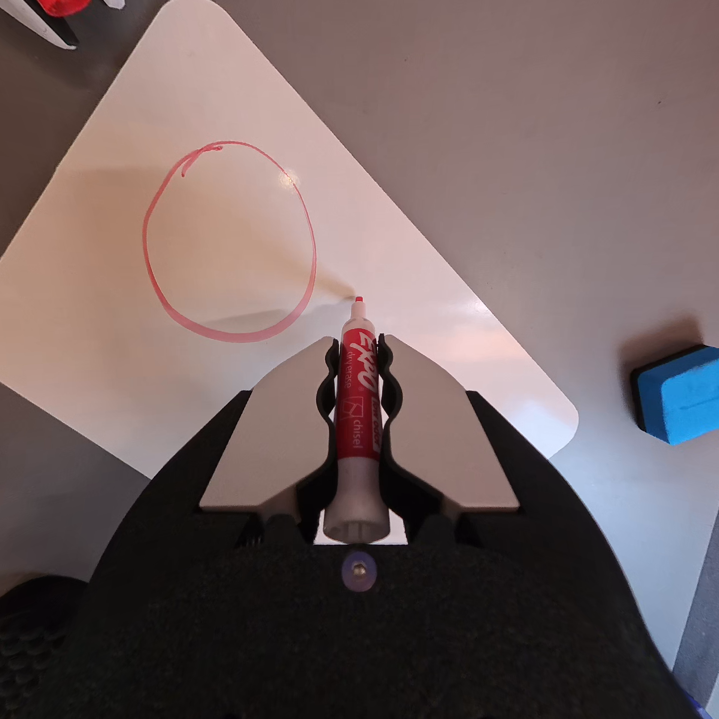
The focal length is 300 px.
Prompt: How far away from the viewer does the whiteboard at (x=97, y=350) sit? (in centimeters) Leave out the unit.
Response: 17.7

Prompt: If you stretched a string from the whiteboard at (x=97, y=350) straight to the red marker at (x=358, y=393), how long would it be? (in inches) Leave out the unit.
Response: 6.6

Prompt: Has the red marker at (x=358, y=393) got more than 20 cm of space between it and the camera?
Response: No.

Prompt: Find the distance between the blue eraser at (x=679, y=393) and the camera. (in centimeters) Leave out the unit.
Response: 17.9

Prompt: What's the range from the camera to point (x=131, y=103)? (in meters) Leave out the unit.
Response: 0.145

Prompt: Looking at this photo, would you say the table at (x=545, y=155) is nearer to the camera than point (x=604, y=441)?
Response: Yes.

